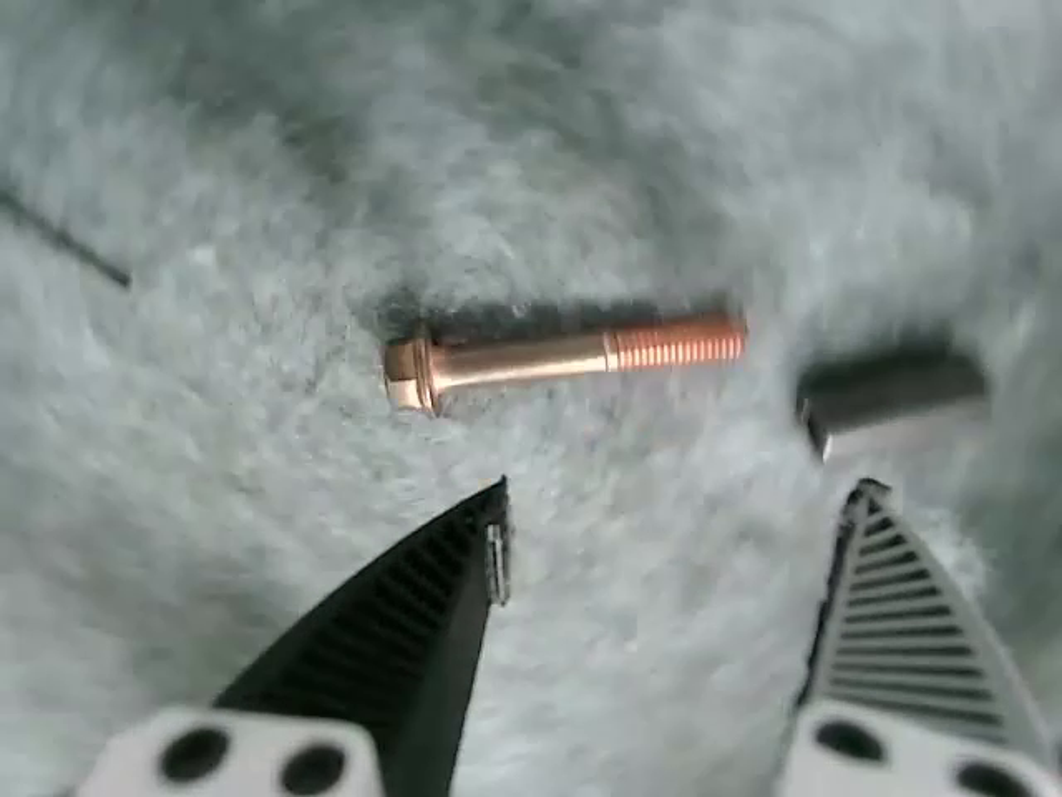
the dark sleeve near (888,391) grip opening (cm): 1.9
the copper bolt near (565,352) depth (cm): 16.1
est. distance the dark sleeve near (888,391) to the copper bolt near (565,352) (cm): 6.6
